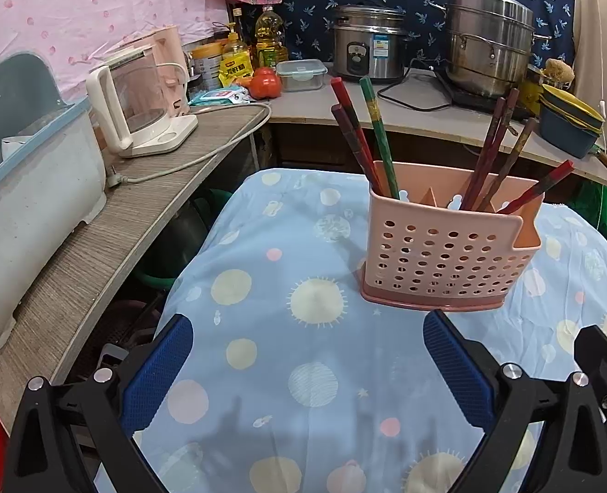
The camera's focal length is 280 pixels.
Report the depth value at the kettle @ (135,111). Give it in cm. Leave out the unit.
52.7
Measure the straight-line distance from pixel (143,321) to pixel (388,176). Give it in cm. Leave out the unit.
55.2
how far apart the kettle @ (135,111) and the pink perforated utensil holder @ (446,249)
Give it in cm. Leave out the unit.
68.1
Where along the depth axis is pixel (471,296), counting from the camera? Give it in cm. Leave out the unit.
27.4
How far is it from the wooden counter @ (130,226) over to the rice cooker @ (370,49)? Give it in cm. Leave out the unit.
78.5
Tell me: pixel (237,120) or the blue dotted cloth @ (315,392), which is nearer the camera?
blue dotted cloth @ (315,392)
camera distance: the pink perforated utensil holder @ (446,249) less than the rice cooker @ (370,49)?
yes
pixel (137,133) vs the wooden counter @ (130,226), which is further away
pixel (137,133)
